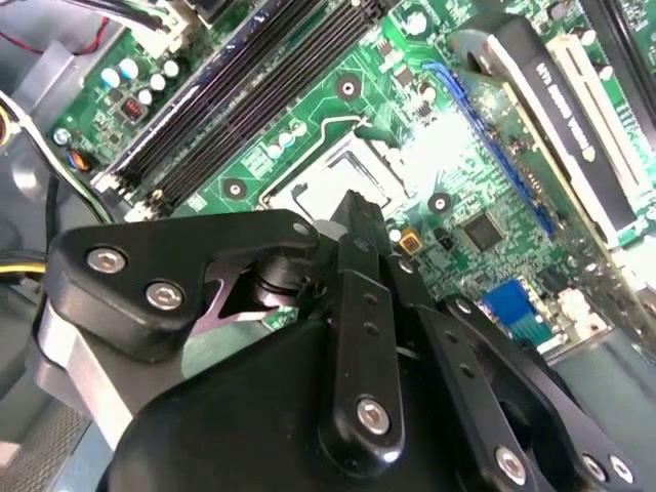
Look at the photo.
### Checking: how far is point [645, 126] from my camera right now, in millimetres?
About 191 millimetres from the camera.

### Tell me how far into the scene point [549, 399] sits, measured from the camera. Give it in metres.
Roughly 0.093 metres from the viewpoint.

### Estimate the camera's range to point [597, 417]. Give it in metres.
0.179 metres from the camera.

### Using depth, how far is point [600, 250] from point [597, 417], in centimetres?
I'd say 8.4 centimetres.

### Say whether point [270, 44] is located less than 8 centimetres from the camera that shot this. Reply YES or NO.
NO

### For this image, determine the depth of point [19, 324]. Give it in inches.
Around 9.7 inches.

